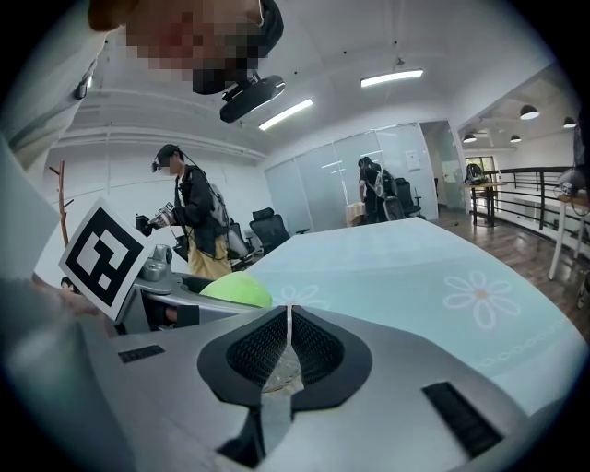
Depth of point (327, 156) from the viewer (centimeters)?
Its depth is about 313.3 centimeters.
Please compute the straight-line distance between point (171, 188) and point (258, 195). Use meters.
I get 2.185 meters.
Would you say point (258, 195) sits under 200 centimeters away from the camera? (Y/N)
N
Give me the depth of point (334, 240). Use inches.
The depth is 26.8 inches.
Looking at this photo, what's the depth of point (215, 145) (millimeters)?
Somewhere near 2323 millimeters.
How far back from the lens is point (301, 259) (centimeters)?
Roughly 55.0 centimeters from the viewpoint.
